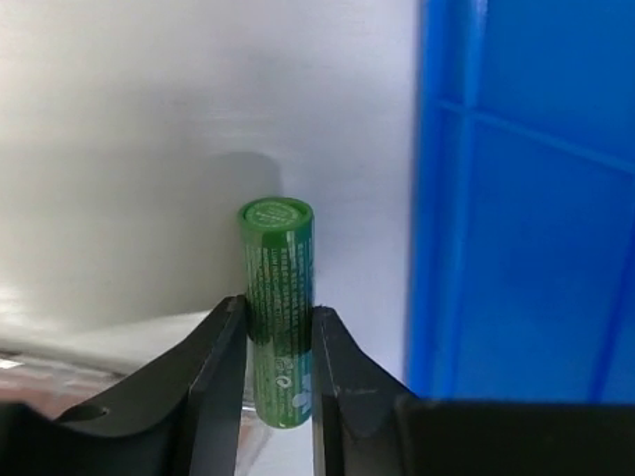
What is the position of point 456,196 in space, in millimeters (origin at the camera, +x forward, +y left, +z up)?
(151, -38, 11)

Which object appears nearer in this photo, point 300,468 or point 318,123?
point 318,123

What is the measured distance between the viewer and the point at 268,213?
0.441ft

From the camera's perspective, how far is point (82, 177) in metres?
0.121

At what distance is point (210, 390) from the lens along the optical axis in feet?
0.290

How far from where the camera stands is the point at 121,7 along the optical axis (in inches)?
4.40

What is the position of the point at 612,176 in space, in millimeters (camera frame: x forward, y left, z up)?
(104, -55, 12)

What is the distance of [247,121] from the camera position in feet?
0.439

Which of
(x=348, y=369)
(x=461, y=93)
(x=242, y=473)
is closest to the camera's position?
(x=348, y=369)

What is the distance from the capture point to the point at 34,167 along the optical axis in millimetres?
116

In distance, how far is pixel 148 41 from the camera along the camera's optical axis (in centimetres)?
11.7

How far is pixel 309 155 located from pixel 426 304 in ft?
0.215

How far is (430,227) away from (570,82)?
0.210 feet

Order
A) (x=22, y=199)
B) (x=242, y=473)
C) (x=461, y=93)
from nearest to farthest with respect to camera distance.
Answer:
(x=22, y=199) < (x=461, y=93) < (x=242, y=473)

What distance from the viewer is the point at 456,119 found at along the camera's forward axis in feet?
0.476

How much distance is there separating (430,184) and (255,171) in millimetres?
52

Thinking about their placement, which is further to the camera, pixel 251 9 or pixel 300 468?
pixel 300 468

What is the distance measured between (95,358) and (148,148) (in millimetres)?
57

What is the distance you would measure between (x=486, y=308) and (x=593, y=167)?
5.4 centimetres

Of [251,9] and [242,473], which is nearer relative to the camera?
[251,9]

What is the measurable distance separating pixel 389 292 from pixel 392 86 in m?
0.066

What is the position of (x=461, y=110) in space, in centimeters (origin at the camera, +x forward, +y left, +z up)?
(14.1, -3.7, 3.2)

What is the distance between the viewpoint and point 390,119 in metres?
0.152
